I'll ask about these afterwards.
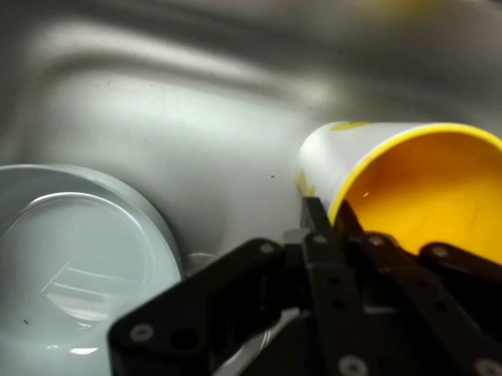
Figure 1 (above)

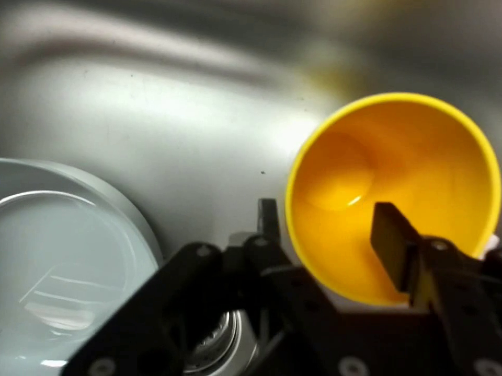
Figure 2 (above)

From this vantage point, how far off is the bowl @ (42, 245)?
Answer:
0.273 m
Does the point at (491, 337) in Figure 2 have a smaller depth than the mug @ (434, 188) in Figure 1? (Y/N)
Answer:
Y
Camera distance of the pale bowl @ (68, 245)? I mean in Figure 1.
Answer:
0.296 m
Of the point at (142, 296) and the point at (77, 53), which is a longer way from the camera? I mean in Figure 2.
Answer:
the point at (77, 53)
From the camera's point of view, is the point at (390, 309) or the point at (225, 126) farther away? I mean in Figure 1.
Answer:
the point at (225, 126)
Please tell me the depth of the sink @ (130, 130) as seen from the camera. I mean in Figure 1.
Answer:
0.285 m
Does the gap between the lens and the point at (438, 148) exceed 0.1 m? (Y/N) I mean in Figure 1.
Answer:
Y
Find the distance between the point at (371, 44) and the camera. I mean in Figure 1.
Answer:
0.270 m
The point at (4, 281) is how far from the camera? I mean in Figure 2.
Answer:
0.273 m
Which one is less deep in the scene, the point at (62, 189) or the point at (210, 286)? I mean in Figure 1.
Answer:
the point at (210, 286)
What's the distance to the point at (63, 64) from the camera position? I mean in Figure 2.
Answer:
0.258 m
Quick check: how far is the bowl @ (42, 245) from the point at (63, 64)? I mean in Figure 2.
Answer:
0.127 m
